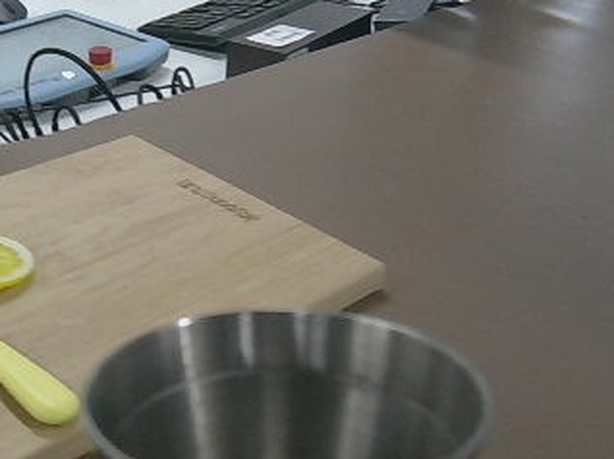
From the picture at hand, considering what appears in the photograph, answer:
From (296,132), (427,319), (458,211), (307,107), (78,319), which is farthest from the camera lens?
(307,107)

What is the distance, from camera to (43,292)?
1.538ft

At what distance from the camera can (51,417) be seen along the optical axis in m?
0.378

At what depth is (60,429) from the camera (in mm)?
381

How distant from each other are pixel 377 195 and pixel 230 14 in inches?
28.26

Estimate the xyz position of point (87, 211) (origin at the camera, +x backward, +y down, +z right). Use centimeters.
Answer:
(-55.2, -1.1, -13.7)

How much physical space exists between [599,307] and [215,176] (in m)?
0.271

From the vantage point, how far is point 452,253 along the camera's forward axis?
0.581 metres

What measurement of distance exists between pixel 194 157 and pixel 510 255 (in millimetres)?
241

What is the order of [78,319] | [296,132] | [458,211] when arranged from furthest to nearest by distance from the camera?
[296,132] > [458,211] > [78,319]

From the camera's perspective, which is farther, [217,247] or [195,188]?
[195,188]

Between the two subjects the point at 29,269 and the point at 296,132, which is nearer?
the point at 29,269

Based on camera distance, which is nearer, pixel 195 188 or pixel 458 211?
pixel 195 188

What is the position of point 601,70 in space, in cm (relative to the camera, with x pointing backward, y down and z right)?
(-92.7, -15.9, 29.0)

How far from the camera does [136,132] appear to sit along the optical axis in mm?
709

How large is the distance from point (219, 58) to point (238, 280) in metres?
0.738

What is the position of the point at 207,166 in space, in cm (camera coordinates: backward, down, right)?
(-66.2, -4.7, -7.4)

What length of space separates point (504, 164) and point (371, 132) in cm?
10.9

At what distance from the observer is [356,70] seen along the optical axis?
0.880 m

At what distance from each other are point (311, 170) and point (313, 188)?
0.096 ft

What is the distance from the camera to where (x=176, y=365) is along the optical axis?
9.28 inches

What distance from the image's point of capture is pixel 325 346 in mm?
245

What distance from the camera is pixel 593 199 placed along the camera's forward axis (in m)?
0.665
